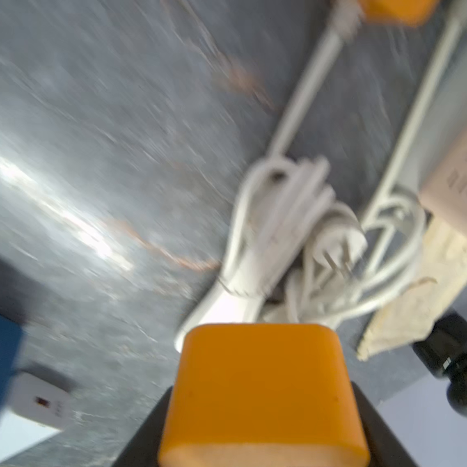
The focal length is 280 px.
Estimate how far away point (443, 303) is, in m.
0.370
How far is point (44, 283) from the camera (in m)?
0.165
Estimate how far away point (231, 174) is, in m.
0.165
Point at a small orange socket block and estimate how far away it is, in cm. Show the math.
Pixel: (264, 428)
Edges: (168, 408), (357, 408)
Span in pixels = 357 − 168 = 189 px
Physical span ≈ 4.5 cm
Depth = focal length × physical span / span in pixels = 280 × 4.5 / 189 = 6.7 cm
